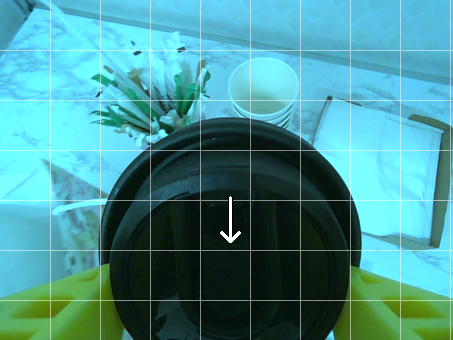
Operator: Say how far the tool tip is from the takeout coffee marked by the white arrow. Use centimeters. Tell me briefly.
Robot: It measures 1.5 cm.
